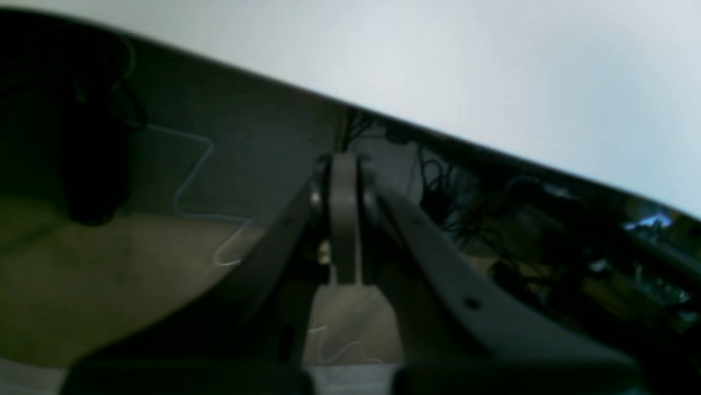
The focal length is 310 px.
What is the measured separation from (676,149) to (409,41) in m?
0.234

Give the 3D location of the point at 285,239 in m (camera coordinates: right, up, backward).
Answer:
(-0.016, -0.011, -0.077)

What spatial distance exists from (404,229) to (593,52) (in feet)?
0.533

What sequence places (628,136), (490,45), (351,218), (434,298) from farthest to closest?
(628,136) → (490,45) → (351,218) → (434,298)

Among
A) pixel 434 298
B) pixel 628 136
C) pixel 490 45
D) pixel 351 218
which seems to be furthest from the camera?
pixel 628 136

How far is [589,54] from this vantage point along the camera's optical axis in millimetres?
160

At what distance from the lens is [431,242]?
7.5 cm

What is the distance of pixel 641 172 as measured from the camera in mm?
219

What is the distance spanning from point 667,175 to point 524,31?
193mm

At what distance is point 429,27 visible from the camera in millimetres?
128

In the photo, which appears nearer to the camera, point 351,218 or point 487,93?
point 351,218

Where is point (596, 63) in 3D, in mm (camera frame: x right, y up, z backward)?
(132, 72, -164)

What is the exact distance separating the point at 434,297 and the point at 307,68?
9.8cm

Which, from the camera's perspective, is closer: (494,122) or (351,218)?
(351,218)

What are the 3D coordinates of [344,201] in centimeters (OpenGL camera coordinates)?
(-0.2, -0.1, -9.4)

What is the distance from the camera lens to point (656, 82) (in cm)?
18.5

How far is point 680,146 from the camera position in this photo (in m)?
0.221

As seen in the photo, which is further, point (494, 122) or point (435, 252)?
point (494, 122)

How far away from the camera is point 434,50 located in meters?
0.132

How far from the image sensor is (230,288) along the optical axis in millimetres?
61

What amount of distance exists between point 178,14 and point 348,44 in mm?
60

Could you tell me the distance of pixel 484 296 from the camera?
0.198ft

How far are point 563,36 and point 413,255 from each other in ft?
0.499
